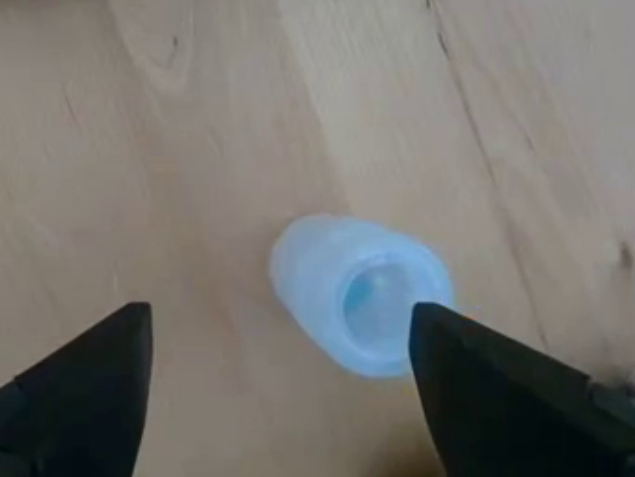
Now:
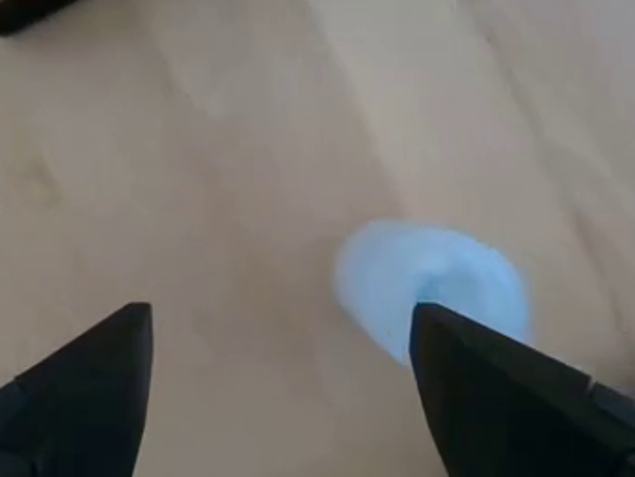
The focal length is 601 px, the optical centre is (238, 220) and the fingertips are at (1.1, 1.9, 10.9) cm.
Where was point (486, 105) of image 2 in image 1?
[434, 111]
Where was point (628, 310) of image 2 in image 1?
[547, 319]
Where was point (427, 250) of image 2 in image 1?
[366, 247]
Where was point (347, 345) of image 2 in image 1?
[279, 335]
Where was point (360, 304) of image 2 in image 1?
[296, 295]
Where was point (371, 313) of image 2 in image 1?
[307, 305]
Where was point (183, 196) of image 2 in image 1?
[126, 172]
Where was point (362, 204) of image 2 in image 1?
[303, 196]
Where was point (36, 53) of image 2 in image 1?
out of view
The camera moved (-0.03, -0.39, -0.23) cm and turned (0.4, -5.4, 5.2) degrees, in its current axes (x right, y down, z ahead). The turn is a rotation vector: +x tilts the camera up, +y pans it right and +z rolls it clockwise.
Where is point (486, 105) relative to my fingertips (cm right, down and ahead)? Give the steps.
Same point in image 1: (434, 111)
Lens distortion: small
Corrected for the turn = (434, 111) rotated by (-0.4, 5.4, -5.2) degrees = (487, 91)
Shift in y = 91 - 105 = -14 px
Pixels from centre = 91 - 220 = -129 px
Depth = (focal length · move down - pixels from centre · move ahead) / shift = (601 · (-0.39) - (-129) · (-0.23)) / (-14) = (-234.39 - 29.67) / (-14) = -264.06 / (-14) = 18.9 cm
Right of the camera = (x - centre x) · depth / focal length = (486 - 238) · 18.9 / 601 = 7.8 cm
Down from the camera = (y - centre y) · depth / focal length = (105 - 220) · 18.9 / 601 = -3.6 cm
From the fingertips = (right, down, depth) - fingertips = (7.8, -3.6, 18.9) - (1.1, 1.9, 10.9) = (6.7, -5.5, 8.0) cm
Would closing now pinch that exact spot? no
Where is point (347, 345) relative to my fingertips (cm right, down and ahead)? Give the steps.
Same point in image 1: (279, 335)
Lens distortion: small
Corrected for the turn = (279, 335) rotated by (-0.4, 5.4, -5.2) degrees = (347, 334)
Shift in y = 334 - 345 = -11 px
Pixels from centre = 334 - 220 = 114 px
Depth = (focal length · move down - pixels from centre · move ahead) / shift = (601 · (-0.39) - 114 · (-0.23)) / (-11) = (-234.39 - (-26.22)) / (-11) = -208.17 / (-11) = 18.9 cm
Right of the camera = (x - centre x) · depth / focal length = (347 - 238) · 18.9 / 601 = 3.4 cm
Down from the camera = (y - centre y) · depth / focal length = (345 - 220) · 18.9 / 601 = 3.9 cm
From the fingertips = (right, down, depth) - fingertips = (3.4, 3.9, 18.9) - (1.1, 1.9, 10.9) = (2.3, 2.0, 8.0) cm
Would closing now pinch that exact spot? no
